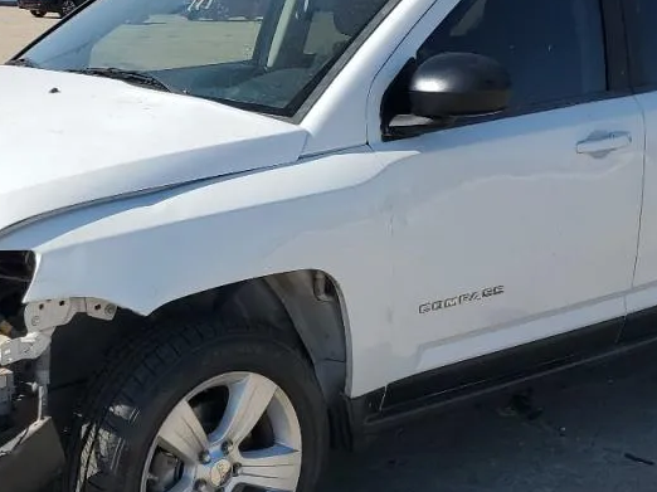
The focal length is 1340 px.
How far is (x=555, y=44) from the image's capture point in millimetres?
4636

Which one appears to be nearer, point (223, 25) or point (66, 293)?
point (66, 293)

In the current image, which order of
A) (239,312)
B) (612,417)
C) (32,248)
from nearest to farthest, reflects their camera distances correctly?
(32,248), (239,312), (612,417)

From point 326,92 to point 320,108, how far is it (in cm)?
7

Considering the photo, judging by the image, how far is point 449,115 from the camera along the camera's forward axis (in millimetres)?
3917

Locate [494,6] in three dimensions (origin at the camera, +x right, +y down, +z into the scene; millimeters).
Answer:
(542, -786, 4439)

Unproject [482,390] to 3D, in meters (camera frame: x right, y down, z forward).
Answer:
(0.51, 0.48, 4.43)

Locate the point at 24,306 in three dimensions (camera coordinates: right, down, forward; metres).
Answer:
(-0.75, 0.15, 3.25)

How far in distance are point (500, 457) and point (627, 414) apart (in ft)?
2.63

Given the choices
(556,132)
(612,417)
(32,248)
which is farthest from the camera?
(612,417)

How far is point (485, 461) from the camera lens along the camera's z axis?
16.3 ft

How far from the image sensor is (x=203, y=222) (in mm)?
3499

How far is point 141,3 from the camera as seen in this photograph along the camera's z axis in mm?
4946

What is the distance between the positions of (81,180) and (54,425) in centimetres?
62

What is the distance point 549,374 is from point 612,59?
3.74 ft

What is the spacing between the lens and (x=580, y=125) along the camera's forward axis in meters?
4.57

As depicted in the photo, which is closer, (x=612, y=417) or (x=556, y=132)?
(x=556, y=132)

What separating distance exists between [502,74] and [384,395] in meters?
1.03

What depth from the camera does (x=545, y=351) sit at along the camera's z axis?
463cm

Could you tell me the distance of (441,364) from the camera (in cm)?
426

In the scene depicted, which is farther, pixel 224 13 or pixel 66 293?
pixel 224 13

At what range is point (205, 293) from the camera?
3689mm

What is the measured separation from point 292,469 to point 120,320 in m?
0.68
